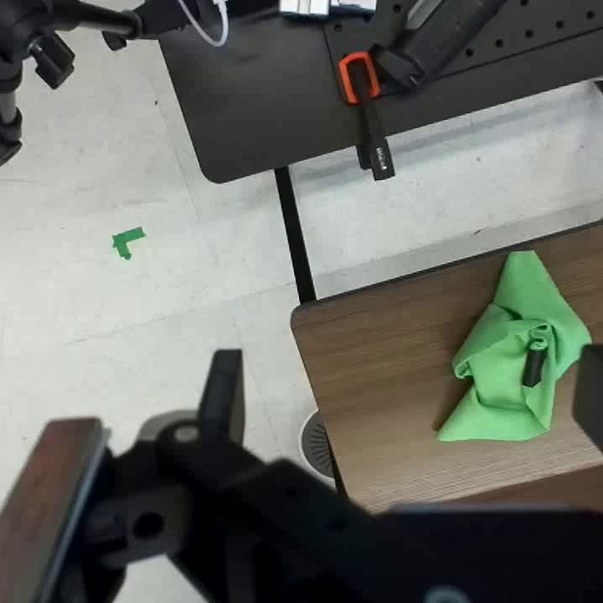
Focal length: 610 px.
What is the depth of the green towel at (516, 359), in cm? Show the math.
True span ~ 10.9 cm
Edge pixels: (466, 336), (560, 380)
Span in the image = sqrt((560 - 466)**2 + (380 - 336)**2) = 104 px
Distance = focal length * true span / span in the image = 610 * 10.9 / 104 = 63.9 cm
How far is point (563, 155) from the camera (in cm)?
130.0
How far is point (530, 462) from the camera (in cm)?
73.4
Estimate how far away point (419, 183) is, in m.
1.325
